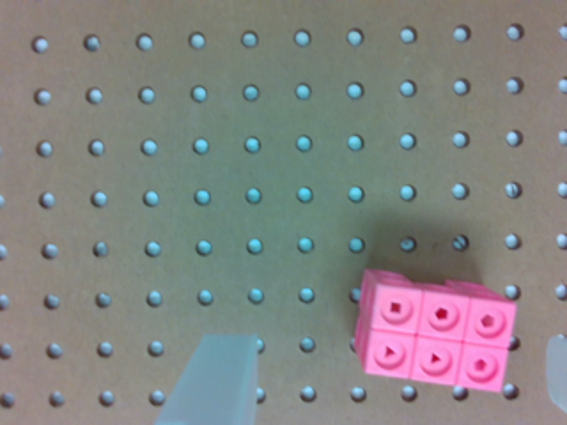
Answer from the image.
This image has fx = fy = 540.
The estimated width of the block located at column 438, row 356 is 20 mm.
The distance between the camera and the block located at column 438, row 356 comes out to 234 mm.
